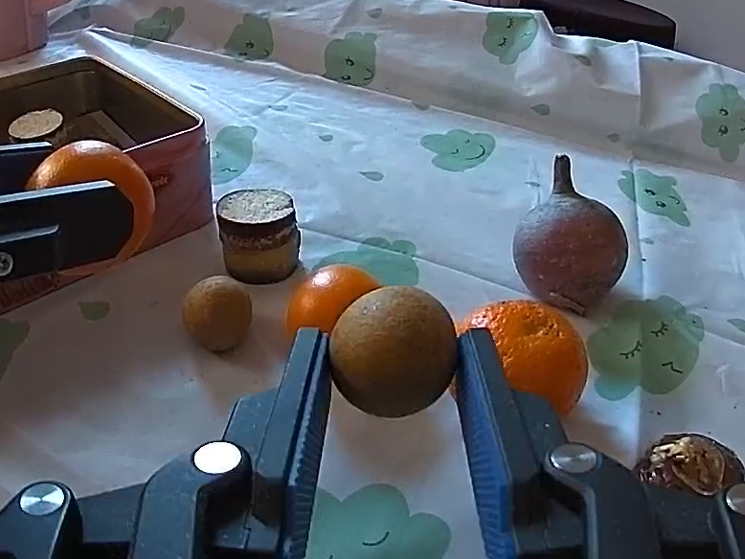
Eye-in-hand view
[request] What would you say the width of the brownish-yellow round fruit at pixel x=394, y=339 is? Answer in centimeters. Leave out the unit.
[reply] 2.5
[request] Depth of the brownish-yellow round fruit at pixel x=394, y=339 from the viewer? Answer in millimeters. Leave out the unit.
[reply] 108
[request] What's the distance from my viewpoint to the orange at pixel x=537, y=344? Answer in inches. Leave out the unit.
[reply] 6.7
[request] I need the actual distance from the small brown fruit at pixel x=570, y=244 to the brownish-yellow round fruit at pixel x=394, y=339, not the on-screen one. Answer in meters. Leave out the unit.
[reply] 0.132
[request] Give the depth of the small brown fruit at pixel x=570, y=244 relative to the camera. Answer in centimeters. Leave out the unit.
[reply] 22.0
